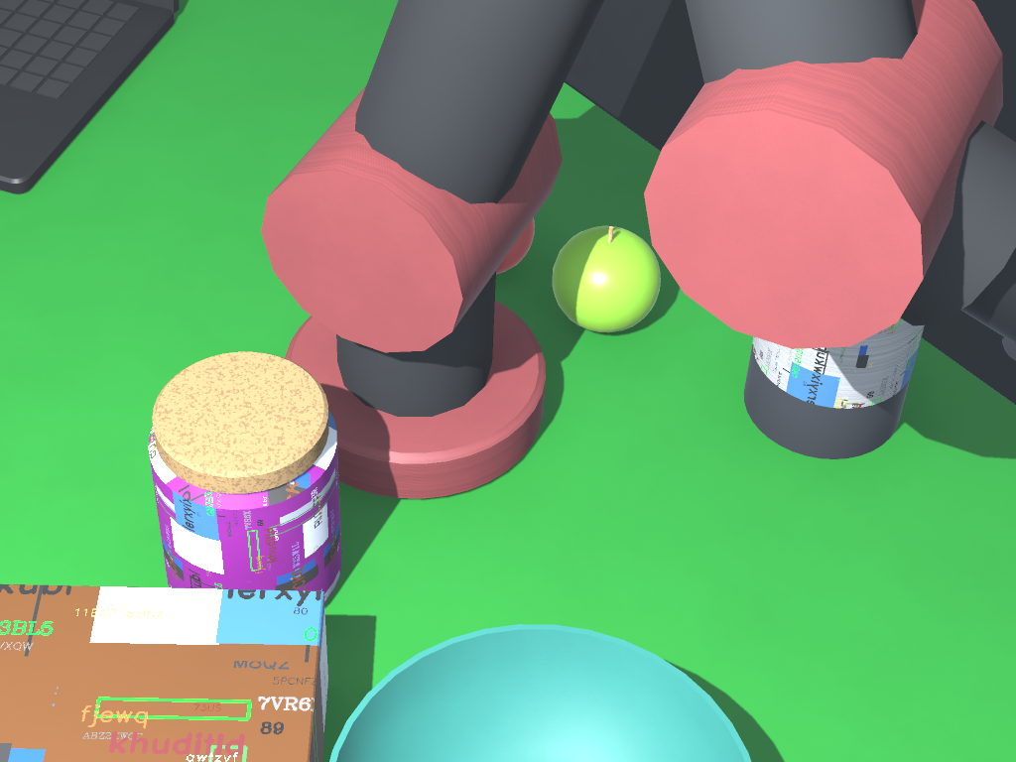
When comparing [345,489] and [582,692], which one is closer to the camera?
[582,692]

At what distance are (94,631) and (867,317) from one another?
373 millimetres

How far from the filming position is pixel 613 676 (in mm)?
874

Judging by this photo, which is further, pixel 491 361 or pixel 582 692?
pixel 491 361

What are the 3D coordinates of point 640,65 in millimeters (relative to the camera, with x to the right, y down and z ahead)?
(90, -213, 1280)

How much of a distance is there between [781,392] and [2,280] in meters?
0.459

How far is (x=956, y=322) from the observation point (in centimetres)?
115.0

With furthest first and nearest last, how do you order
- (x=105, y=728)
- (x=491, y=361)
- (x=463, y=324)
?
(x=491, y=361) > (x=463, y=324) > (x=105, y=728)

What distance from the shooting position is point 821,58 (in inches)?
27.04

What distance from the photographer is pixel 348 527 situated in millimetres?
987

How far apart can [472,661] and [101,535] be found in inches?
8.91

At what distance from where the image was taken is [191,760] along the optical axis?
79.9 cm

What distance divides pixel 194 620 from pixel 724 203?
319mm

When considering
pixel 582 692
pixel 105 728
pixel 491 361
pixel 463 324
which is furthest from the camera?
pixel 491 361

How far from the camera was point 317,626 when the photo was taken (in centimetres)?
85.1

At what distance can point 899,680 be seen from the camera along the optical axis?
0.931 meters

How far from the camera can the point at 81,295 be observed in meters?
1.105

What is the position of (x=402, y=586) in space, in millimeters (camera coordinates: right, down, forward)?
(-54, 105, 961)

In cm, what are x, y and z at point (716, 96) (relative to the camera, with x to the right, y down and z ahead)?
(7.7, -10.4, 69.3)

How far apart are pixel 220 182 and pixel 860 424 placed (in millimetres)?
431

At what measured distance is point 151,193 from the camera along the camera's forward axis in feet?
3.848

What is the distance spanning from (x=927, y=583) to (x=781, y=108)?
386mm

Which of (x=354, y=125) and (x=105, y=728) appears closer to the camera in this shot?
(x=105, y=728)
